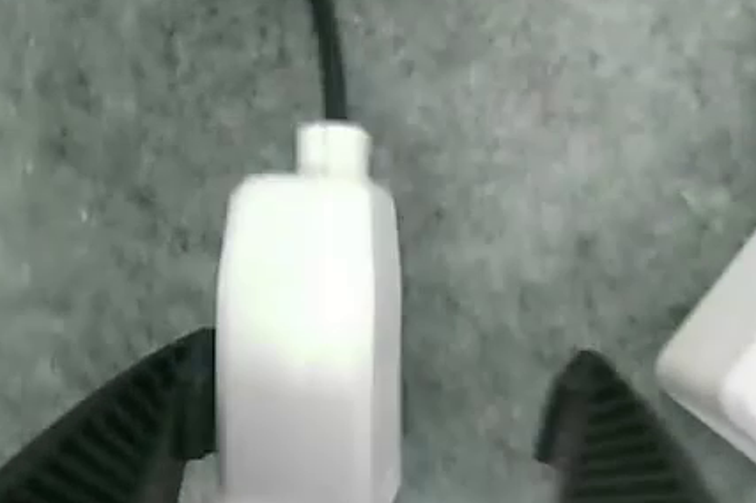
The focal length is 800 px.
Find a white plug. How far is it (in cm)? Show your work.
Location: (308, 282)
Endpoints: (216, 343), (398, 341)
Size in pixels = sqrt((398 - 216)^2 + (343 - 341)^2) = 182 px
True size ≈ 2.6 cm
Distance = focal length * true size / size in pixels = 800 * 2.6 / 182 = 11.4 cm
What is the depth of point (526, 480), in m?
0.13
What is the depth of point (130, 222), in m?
0.13
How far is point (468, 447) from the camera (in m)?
0.13
